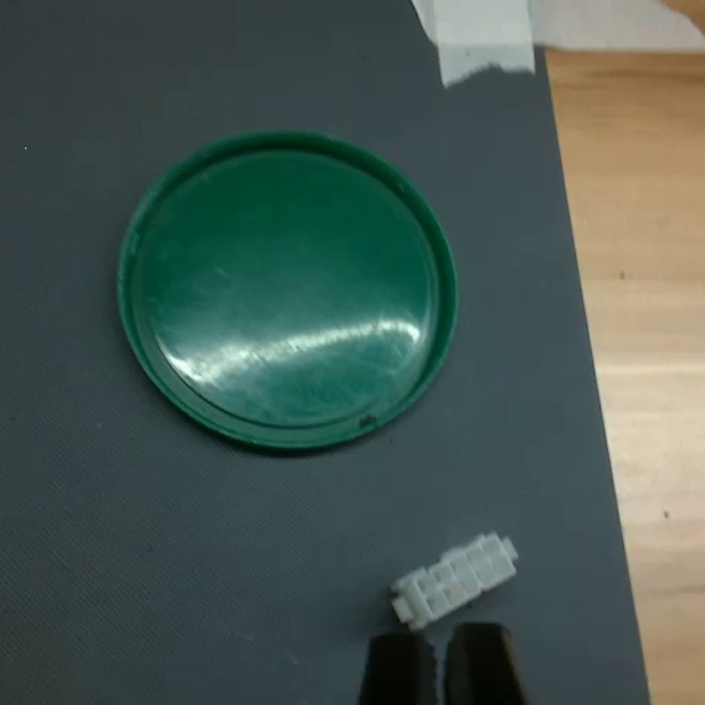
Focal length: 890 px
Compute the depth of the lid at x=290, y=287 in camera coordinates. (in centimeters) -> 23.3
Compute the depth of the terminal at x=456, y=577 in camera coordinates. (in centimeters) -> 19.6
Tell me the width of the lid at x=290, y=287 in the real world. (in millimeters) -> 87
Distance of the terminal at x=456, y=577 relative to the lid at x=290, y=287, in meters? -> 0.087
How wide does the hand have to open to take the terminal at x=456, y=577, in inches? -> 0.4
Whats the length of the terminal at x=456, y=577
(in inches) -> 1.2
